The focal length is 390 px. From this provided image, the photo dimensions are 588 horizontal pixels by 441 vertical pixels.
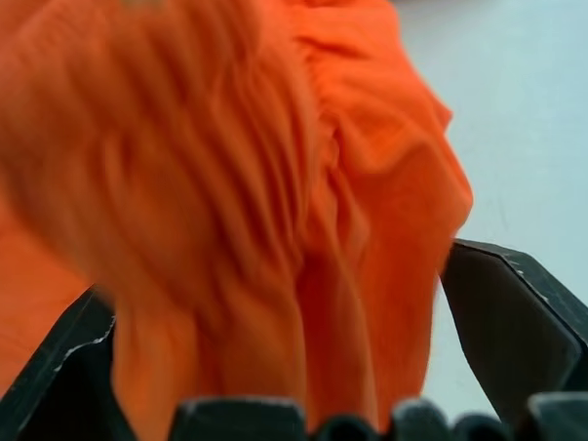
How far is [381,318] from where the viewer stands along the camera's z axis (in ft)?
0.275

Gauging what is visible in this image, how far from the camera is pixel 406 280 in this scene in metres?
0.083

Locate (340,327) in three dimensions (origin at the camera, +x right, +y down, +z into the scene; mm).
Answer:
(9, 20, 73)

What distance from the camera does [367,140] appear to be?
81 millimetres

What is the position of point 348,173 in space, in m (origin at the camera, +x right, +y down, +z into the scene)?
(0.011, -0.010, 0.079)

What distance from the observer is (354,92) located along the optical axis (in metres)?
0.085

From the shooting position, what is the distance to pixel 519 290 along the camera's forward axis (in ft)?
0.232

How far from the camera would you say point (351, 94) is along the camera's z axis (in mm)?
84

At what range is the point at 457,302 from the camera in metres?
0.085

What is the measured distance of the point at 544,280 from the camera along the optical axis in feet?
0.235

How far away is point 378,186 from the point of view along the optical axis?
3.20 inches

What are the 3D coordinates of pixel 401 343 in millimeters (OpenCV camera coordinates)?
(24, 27, 86)

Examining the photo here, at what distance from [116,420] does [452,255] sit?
7.4 cm
